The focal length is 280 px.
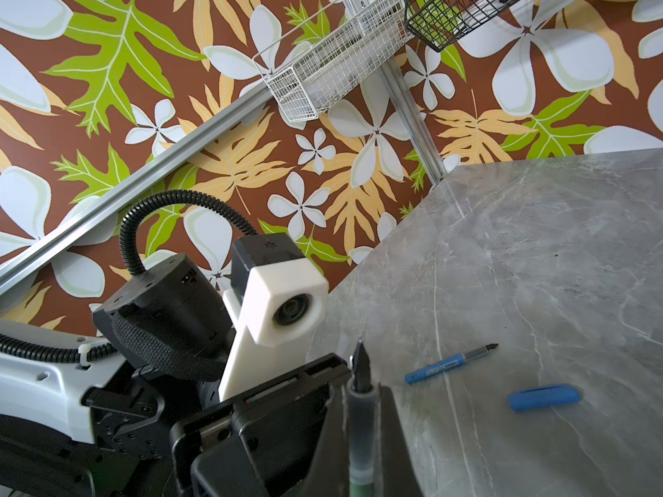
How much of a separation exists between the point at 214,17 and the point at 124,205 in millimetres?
373

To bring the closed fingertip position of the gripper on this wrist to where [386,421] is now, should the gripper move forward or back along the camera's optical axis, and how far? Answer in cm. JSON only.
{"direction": "back", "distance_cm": 2.1}

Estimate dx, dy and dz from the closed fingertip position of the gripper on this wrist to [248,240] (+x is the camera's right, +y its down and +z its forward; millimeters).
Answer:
(-45, -54, 39)

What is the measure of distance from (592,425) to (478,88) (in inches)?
21.80

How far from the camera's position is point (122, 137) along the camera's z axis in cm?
53.2

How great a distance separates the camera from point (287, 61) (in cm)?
60.8

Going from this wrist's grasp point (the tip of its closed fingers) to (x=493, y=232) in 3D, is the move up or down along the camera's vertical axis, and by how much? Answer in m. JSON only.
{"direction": "up", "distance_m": 0.075}

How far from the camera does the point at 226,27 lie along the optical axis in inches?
22.11

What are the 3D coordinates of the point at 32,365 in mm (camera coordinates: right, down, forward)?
(-200, 74, 207)

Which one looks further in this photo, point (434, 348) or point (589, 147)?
point (589, 147)

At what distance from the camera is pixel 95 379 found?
0.20m

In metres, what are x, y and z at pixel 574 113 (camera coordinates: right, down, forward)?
(0.404, -0.210, 0.431)

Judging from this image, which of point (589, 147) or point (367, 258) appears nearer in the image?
point (589, 147)

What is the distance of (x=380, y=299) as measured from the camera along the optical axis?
526 millimetres

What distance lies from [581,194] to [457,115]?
1.060ft

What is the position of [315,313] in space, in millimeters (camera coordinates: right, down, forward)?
(-7, 30, 138)

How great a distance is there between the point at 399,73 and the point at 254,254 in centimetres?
71.5

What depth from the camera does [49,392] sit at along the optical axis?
0.652ft

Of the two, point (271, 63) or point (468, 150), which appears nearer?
point (271, 63)

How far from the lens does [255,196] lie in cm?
63.2

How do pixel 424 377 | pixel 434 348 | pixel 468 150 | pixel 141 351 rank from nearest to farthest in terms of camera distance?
pixel 141 351 < pixel 424 377 < pixel 434 348 < pixel 468 150

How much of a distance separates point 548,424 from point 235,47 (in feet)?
2.40

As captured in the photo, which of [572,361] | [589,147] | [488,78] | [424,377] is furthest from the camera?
[488,78]

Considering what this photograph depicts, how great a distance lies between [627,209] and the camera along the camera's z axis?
0.33 m

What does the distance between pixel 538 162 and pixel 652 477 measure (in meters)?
0.49

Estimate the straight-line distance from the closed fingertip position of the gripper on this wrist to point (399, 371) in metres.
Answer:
0.32

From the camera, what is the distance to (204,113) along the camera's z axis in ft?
1.87
